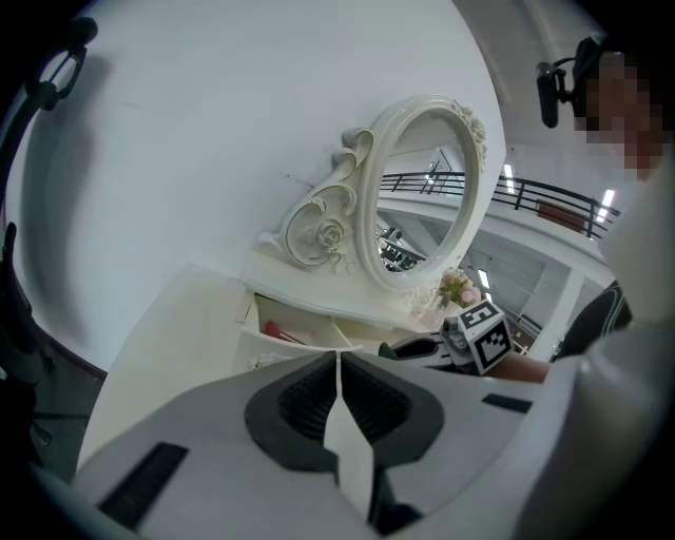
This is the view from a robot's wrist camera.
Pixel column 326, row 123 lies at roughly 26.9 cm from the camera.
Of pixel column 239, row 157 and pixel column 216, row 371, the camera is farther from pixel column 239, row 157.
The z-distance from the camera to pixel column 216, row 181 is 23.8 cm.
